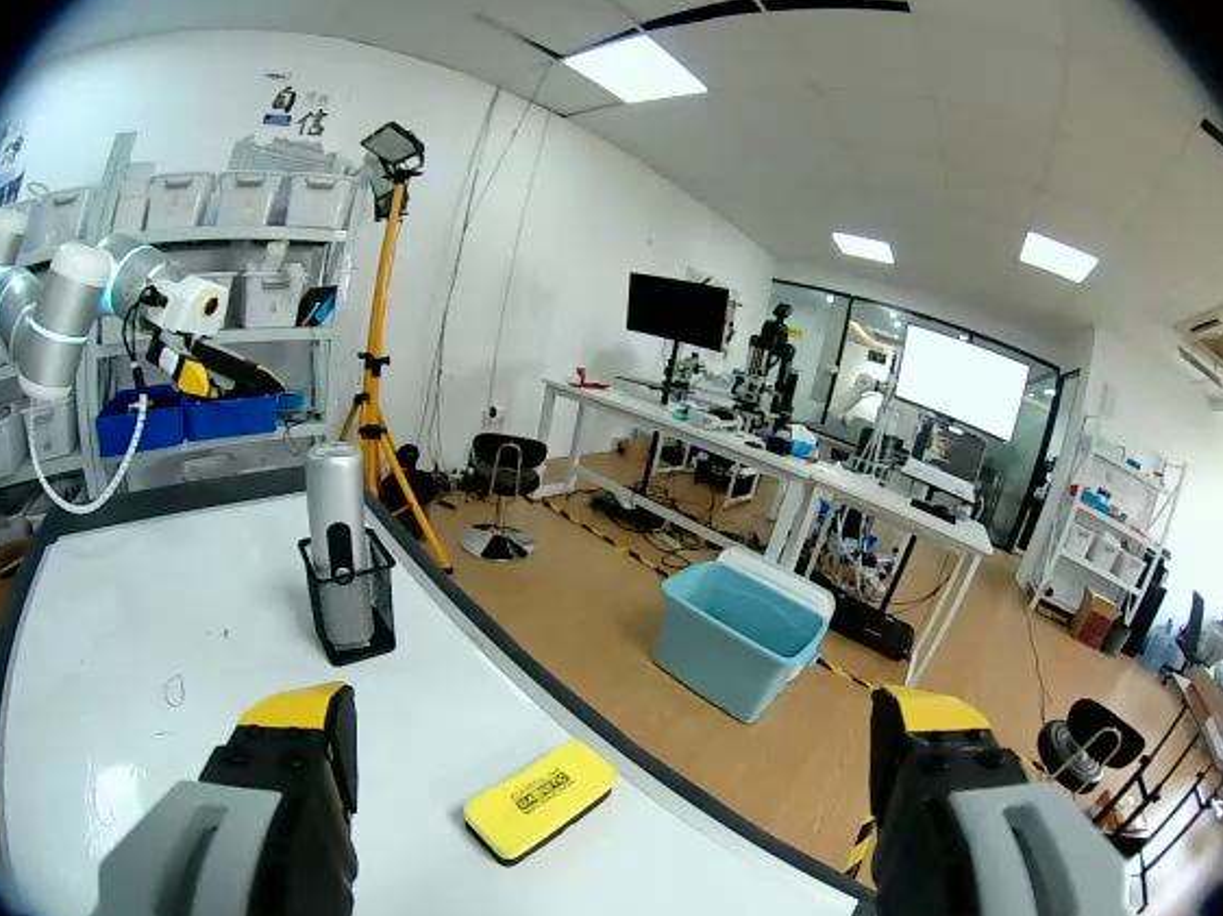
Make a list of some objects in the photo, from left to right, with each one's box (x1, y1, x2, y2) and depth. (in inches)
1. white storage bin: [287, 174, 353, 228], 48.4 in
2. black mesh pen holder: [298, 529, 396, 666], 13.2 in
3. yellow tripod: [339, 178, 453, 572], 67.4 in
4. yellow whiteboard eraser: [464, 740, 618, 864], 9.6 in
5. long white table: [538, 379, 812, 561], 65.0 in
6. black monitor: [627, 272, 729, 350], 91.7 in
7. light blue plastic bin: [655, 561, 827, 722], 53.0 in
8. long white table: [781, 463, 992, 685], 50.3 in
9. white projection screen: [894, 324, 1027, 440], 56.9 in

